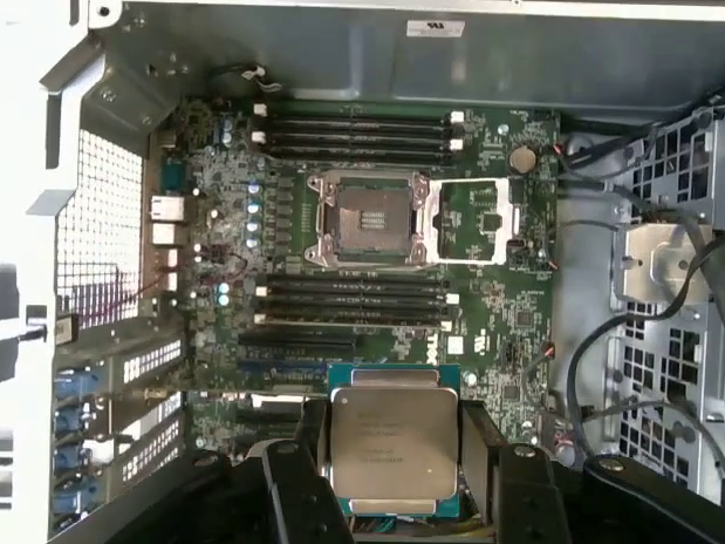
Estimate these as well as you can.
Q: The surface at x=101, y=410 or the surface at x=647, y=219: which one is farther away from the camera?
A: The surface at x=647, y=219.
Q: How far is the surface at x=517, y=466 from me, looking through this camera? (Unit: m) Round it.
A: 0.10 metres.
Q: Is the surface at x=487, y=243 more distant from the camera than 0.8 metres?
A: No.
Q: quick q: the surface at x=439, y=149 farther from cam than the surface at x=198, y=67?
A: Yes.
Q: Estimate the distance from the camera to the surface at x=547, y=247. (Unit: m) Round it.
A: 0.36 metres.
